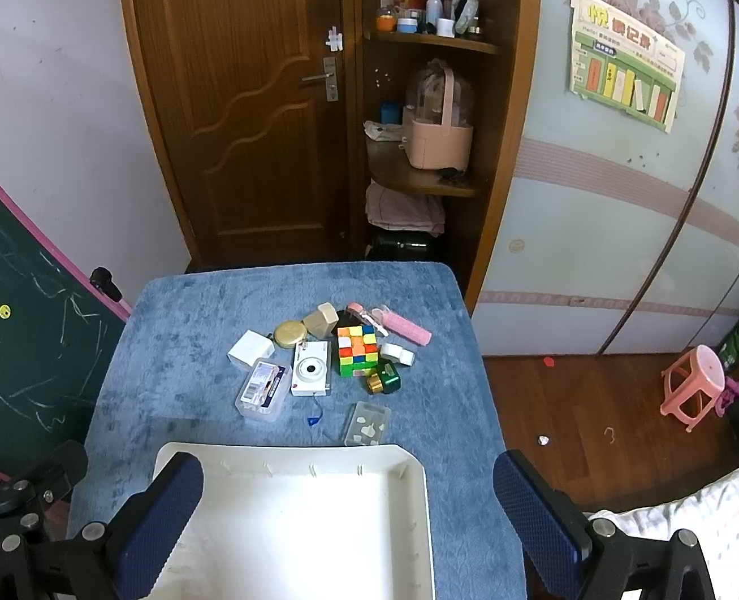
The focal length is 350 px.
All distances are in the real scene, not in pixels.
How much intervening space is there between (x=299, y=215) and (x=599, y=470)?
63.53 inches

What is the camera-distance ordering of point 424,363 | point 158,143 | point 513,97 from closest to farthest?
point 424,363 → point 513,97 → point 158,143

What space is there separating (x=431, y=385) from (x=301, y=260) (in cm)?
131.5

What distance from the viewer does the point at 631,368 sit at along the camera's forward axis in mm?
1273

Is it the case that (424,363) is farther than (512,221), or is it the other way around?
(512,221)

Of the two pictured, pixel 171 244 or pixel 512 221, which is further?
pixel 171 244

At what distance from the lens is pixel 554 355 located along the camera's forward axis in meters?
1.312

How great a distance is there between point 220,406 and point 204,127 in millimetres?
1218

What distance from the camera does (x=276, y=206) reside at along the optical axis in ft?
4.840

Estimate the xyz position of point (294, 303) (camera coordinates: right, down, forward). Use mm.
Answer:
(-128, 4, 593)

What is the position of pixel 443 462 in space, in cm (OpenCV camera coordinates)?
(9.6, 20.2, 39.9)

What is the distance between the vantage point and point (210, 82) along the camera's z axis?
1.044 meters

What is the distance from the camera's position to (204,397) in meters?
0.457

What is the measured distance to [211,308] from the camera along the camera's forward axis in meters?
0.584

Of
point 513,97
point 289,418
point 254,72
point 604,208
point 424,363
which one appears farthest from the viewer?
point 254,72

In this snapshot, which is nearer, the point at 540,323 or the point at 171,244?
the point at 540,323

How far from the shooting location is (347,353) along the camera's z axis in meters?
0.459

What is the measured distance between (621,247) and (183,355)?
4.008 feet

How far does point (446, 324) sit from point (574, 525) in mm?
506

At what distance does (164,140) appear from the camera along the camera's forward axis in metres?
1.178

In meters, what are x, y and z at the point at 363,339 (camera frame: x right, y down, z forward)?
(-0.008, 0.054, 0.476)

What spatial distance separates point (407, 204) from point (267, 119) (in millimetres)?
643

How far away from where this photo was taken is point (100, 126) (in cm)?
80.2
